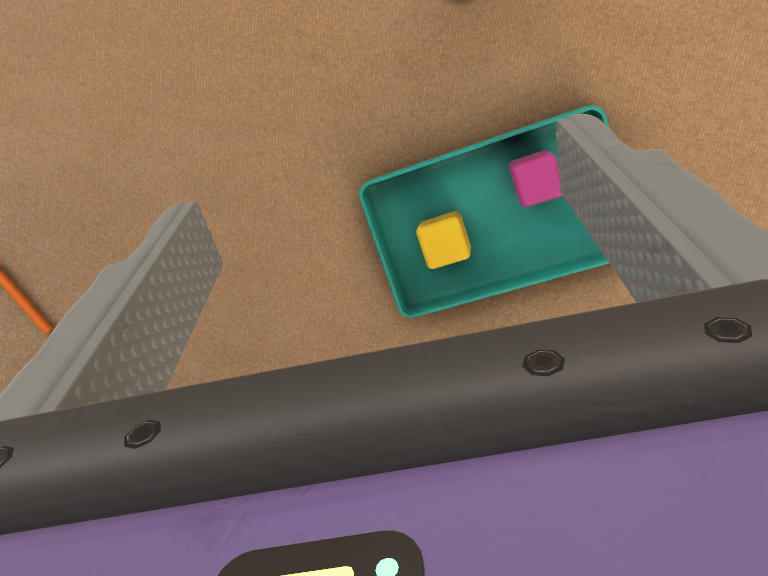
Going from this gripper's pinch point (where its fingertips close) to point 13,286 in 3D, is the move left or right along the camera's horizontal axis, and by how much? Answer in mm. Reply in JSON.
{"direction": "left", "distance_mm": 333}

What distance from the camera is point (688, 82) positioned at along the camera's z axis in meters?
0.404

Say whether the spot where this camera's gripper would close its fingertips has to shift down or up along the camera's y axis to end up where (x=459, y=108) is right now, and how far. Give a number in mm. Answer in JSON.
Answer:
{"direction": "up", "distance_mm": 104}

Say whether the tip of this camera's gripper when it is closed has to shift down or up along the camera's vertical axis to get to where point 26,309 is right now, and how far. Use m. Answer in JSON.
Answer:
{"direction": "down", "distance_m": 0.048}

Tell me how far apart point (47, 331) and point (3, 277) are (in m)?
0.061

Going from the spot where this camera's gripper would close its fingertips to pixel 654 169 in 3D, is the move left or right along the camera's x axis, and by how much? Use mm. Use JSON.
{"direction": "right", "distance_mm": 61}

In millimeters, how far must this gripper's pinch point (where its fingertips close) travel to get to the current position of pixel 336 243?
295

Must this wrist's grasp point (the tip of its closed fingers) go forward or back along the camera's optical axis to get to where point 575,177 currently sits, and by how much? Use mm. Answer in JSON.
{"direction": "back", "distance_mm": 22}

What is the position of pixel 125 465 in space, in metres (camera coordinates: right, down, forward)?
(-0.031, 0.021, 0.070)

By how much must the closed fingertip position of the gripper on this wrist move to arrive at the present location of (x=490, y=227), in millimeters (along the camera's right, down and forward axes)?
(83, -18, 267)

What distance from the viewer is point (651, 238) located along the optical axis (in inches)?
4.43

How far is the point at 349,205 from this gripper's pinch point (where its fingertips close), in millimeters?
286

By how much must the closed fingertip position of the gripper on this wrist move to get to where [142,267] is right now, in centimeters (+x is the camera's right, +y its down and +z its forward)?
(-5.9, 2.3, -3.6)

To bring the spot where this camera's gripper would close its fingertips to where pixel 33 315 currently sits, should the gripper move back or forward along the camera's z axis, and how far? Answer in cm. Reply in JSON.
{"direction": "forward", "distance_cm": 34.9}

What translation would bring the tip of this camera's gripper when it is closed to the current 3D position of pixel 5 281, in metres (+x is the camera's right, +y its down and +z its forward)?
(-0.338, 0.023, 0.344)

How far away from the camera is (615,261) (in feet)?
0.458

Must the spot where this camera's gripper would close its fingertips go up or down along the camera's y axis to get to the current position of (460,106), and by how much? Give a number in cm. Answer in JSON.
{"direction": "up", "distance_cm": 10.5}

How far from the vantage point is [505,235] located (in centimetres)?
45.0
